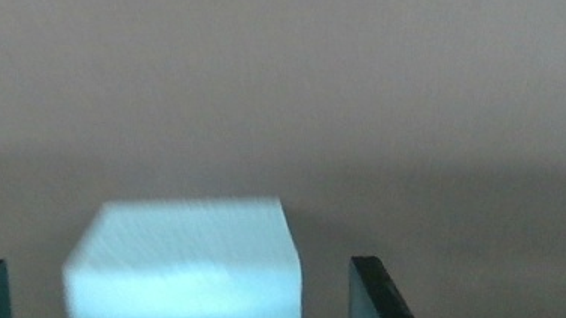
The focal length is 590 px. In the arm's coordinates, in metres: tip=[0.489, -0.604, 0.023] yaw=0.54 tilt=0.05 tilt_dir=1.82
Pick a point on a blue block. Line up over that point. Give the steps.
Blue block: pixel (185, 311)
Where the gripper would land: (181, 296)
Gap right in the image ≈ 0.001 m
Gap up in the image ≈ -0.003 m
Image right, in the arm's axes = (cos(yaw), sin(yaw)) = (cos(0.54), sin(0.54)) = (0.858, 0.514)
Image up, in the arm's axes = (-sin(yaw), cos(yaw)) = (-0.514, 0.858)
Move = gap right × image right + gap up × image up = 0.001 × (0.858, 0.514) + (-0.003) × (-0.514, 0.858) = (0.002, -0.002) m
Goal = tip + move = (0.489, -0.604) + (0.002, -0.002) = (0.491, -0.606) m
Distance to move = √(0.002² + (-0.002)²) = 0.003 m
Lined up before the move (within 0.02 m)? 0.003 < 0.02, so yes
